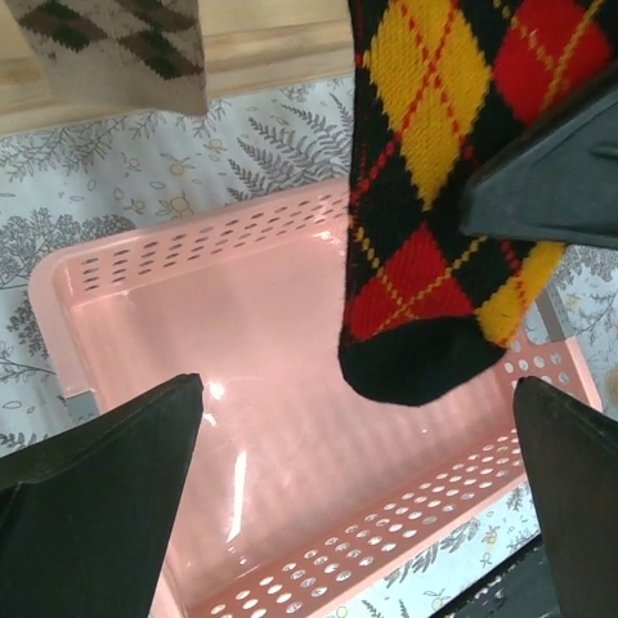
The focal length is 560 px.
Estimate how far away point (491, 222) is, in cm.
13.3
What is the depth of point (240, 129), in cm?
39.0
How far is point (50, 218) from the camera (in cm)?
32.6
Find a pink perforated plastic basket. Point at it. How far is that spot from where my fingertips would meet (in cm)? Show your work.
Where the fingertips would meet: at (359, 384), depth ≈ 14.9 cm
Pink perforated plastic basket: at (206, 250), depth ≈ 33.1 cm
Ahead = object depth - fingertip depth = 33.1 - 14.9 = 18.2 cm
Right of the fingertips ≈ -9.4 cm
Down from the fingertips ≈ -5.7 cm
Total distance = √(ahead² + right² + down²) = √(18.2² + (-9.4)² + (-5.7)²) = 21.3 cm
